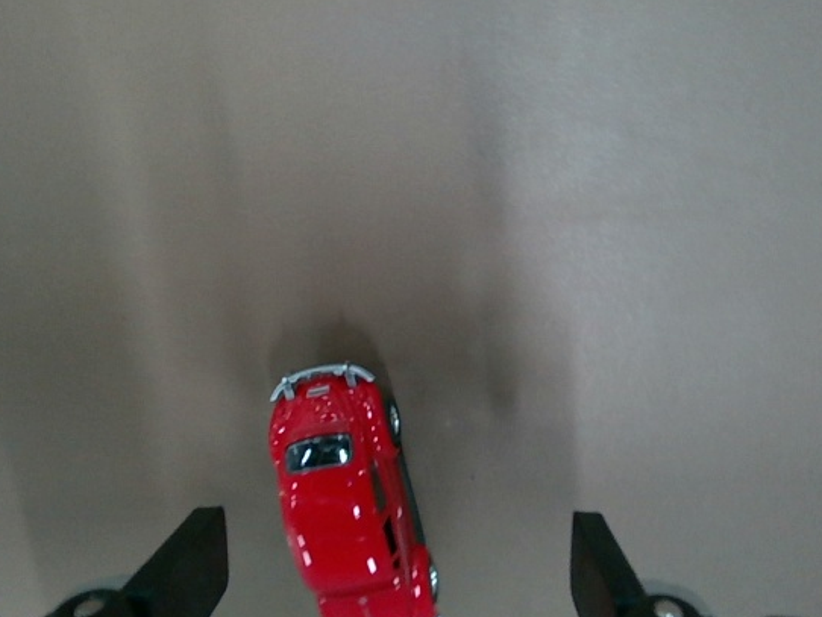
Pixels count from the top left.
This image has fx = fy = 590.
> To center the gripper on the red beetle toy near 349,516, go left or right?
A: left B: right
A
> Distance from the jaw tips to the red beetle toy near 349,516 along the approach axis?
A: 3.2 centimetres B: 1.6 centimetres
A
